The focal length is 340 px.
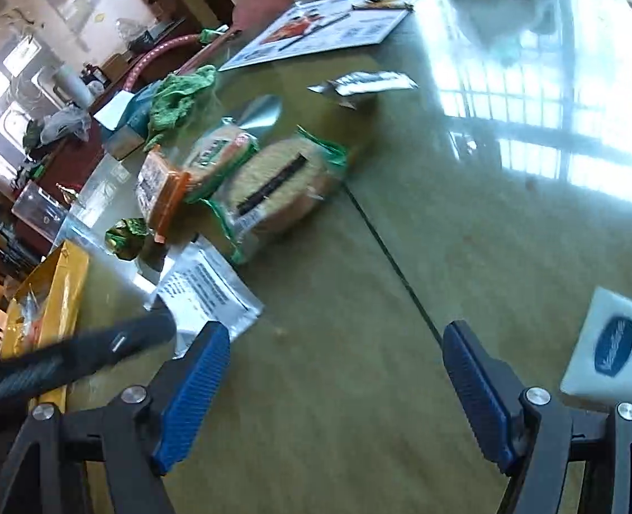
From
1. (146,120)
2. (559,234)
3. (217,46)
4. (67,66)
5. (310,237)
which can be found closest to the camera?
(559,234)

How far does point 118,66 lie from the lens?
3.976 ft

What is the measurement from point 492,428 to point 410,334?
0.365 feet

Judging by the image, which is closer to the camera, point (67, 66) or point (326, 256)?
point (326, 256)

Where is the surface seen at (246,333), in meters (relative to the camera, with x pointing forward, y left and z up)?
(0.236, 0.050, -0.054)

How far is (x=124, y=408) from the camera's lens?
0.229 ft

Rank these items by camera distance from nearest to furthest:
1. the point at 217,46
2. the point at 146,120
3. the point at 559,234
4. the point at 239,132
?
the point at 559,234, the point at 239,132, the point at 146,120, the point at 217,46

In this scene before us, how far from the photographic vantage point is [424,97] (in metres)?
0.256

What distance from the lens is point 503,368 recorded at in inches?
3.19

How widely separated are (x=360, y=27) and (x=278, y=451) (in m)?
0.446

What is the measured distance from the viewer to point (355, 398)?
17.7cm

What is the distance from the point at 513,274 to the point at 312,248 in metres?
0.136

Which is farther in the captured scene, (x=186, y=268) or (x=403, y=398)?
(x=186, y=268)

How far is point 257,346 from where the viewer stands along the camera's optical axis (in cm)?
22.5

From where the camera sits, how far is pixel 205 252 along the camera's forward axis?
22.9 cm

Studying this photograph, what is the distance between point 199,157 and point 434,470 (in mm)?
314

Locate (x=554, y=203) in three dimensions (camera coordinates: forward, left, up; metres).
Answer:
(0.168, -0.142, 0.030)

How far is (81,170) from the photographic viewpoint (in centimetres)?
119.1

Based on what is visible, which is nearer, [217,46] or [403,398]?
[403,398]

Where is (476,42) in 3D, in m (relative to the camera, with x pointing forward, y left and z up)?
(0.258, -0.154, 0.207)

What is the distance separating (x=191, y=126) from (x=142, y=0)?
5.277ft

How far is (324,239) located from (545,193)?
0.502 feet

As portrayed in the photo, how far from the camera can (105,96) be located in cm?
119.1
